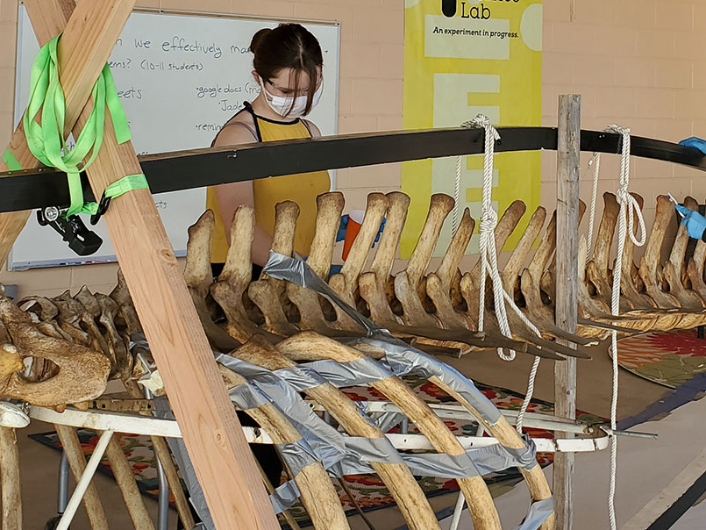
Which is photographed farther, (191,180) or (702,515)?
(702,515)

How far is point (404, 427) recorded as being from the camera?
2.80 m

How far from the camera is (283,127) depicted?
283 centimetres

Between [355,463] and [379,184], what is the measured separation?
4241 millimetres

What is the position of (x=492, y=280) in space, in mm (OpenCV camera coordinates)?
(283, 30, 2231)

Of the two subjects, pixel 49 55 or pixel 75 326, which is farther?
pixel 75 326

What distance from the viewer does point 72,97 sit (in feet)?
4.71

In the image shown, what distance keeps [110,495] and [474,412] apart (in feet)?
8.02

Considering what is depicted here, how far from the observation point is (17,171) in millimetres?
1497

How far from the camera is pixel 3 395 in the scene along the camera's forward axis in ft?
5.36

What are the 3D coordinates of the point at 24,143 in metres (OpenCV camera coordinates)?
(-0.47, -0.18, 1.60)

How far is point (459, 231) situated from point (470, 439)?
0.45 meters

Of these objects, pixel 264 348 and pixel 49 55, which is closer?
pixel 49 55

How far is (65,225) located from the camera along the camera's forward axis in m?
1.54

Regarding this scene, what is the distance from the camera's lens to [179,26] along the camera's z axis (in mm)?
5068

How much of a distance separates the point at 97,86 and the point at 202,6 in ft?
12.6

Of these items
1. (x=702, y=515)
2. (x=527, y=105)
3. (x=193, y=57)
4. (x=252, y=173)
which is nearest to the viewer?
(x=252, y=173)

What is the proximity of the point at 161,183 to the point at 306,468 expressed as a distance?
490 millimetres

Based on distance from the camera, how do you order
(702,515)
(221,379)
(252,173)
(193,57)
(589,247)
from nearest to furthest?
(221,379)
(252,173)
(589,247)
(702,515)
(193,57)

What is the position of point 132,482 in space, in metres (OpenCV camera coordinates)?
(-0.44, 0.44, 2.28)

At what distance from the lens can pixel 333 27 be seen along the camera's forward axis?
565cm

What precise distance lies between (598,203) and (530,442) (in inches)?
188

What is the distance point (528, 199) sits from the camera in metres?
6.53
